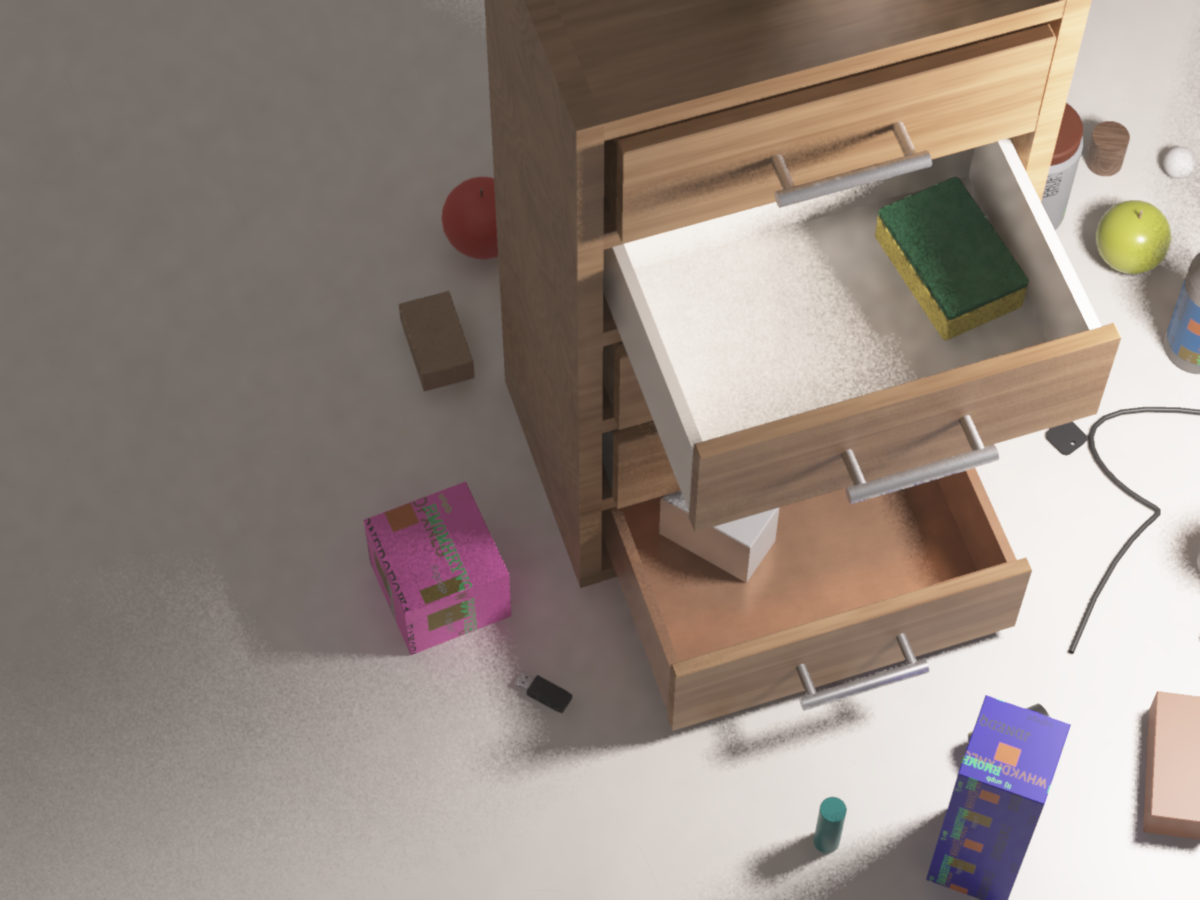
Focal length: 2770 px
(1) Would the spot at pixel (189, 64) be more than 4 feet from the camera in this shot? Return a boolean.
Solution: True
(2) Would the cylinder at pixel (1107, 148) be more than 6 feet from the camera in this shot? Return a boolean.
Solution: True
(3) Would the spot at pixel (440, 503) be more than 6 feet from the camera in this shot? Return a boolean.
Solution: True
(4) Would the spot at pixel (716, 643) be more than 4 feet from the camera in this shot? Return a boolean.
Solution: True
(5) Would the box at pixel (438, 567) be more than 10 feet from the camera in this shot? Return a boolean.
Solution: False
(6) Would the sponge at pixel (951, 258) be more than 5 feet from the camera in this shot? Return a boolean.
Solution: True
(7) Tell me the distance from the camera to the spot at pixel (99, 688). (in feet)
Solution: ~7.2 feet
